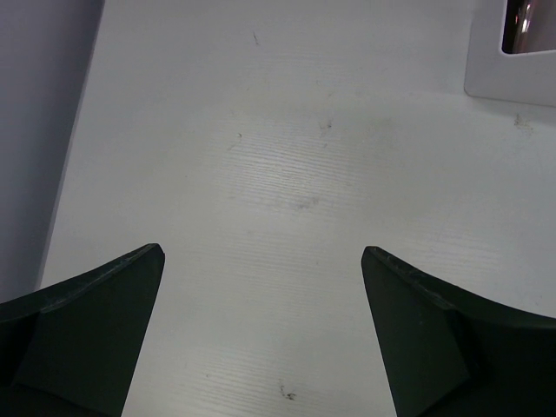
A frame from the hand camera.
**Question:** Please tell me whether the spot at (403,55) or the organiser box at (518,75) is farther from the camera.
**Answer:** The spot at (403,55)

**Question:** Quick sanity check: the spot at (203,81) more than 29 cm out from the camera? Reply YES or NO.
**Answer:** YES

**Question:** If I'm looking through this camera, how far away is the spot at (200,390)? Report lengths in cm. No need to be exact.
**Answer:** 33 cm

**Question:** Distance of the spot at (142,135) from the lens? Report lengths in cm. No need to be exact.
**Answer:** 38 cm

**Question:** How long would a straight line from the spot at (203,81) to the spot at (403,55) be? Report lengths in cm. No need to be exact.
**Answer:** 22 cm

